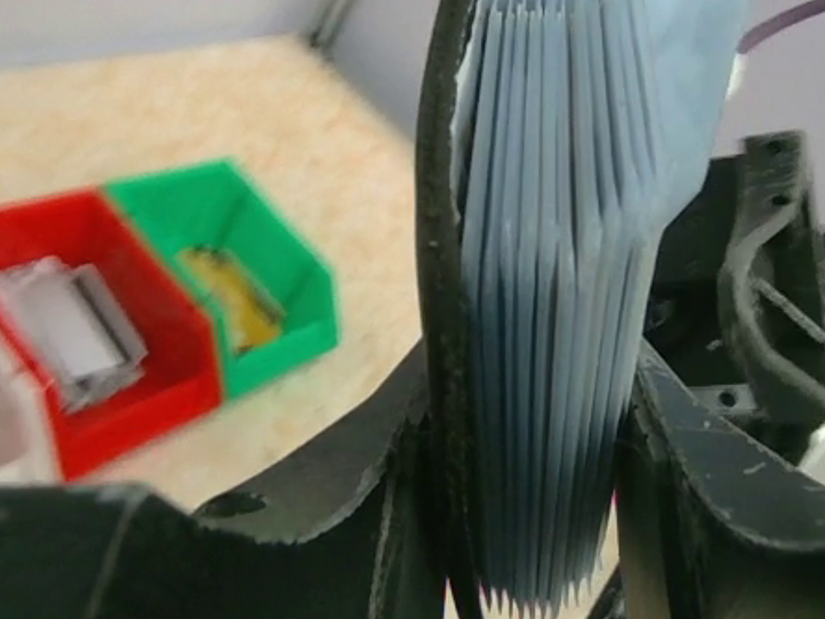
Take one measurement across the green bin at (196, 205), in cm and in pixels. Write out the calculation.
Physical size ≈ 18.4 cm
Opposite edges: (180, 167), (295, 364)
Apparent size = sqrt((295 - 180)^2 + (364 - 167)^2) = 228 px
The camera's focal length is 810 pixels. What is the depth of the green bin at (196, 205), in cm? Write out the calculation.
Distance from the camera = focal length * physical size / apparent size = 810 * 18.4 / 228 = 65.4 cm
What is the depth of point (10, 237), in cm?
54.4
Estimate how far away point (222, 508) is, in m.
0.070
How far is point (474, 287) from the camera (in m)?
0.096
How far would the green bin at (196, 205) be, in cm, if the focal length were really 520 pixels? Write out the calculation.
Distance from the camera = focal length * physical size / apparent size = 520 * 18.4 / 228 = 42.0 cm
